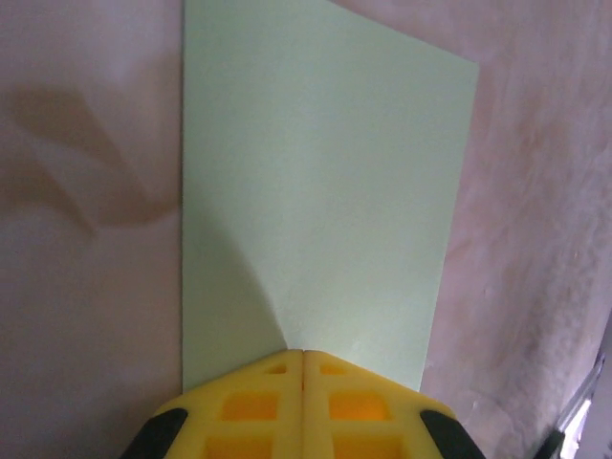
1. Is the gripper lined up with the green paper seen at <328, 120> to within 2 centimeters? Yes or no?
No.
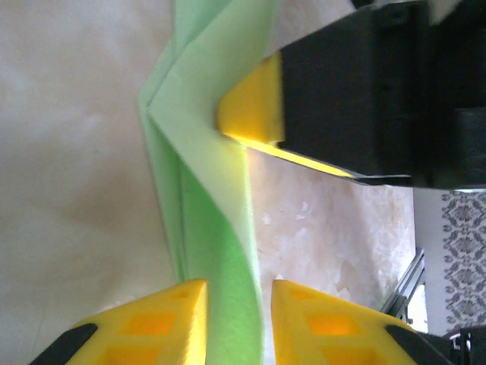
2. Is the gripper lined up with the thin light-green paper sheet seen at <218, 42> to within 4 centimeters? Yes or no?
No.
